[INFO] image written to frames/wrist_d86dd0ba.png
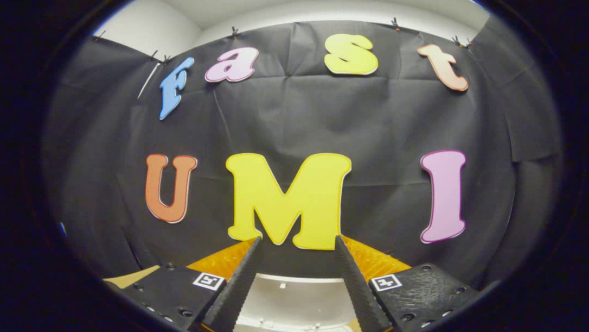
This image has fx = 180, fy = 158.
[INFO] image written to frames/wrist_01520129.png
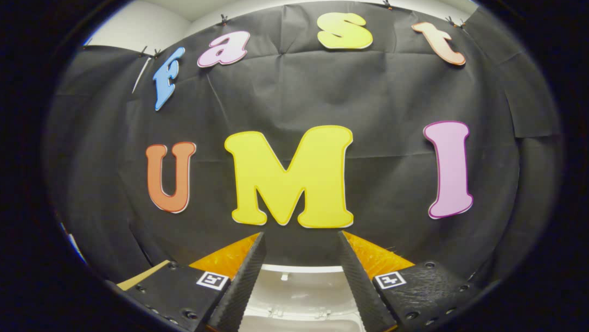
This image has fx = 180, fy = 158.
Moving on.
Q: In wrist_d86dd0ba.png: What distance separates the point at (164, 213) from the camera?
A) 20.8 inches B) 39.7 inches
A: A
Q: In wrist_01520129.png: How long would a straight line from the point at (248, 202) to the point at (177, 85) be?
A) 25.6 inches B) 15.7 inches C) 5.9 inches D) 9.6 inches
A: A
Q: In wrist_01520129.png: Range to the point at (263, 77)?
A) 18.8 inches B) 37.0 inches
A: A
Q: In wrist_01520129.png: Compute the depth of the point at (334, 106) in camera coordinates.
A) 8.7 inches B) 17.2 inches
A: B
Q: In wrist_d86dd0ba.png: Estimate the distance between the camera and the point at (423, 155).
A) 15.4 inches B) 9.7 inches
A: A
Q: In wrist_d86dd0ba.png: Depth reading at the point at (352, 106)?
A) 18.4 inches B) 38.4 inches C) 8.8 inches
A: A
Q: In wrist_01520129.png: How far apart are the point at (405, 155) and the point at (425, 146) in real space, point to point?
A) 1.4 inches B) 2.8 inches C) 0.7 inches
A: B
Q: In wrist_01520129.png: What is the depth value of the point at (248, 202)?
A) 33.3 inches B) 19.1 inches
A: B
